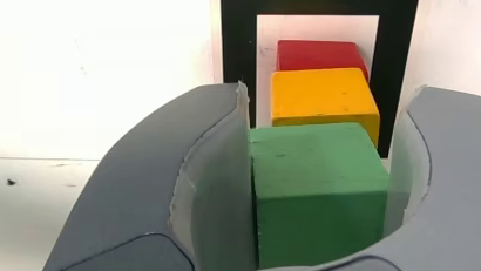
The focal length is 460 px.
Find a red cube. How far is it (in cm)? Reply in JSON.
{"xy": [296, 55], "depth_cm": 22.1}
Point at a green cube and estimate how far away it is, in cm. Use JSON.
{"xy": [319, 175], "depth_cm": 12.8}
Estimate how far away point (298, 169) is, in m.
0.13
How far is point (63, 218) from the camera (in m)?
0.31
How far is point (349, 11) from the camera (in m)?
0.23
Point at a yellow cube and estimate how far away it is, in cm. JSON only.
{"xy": [324, 94], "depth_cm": 18.0}
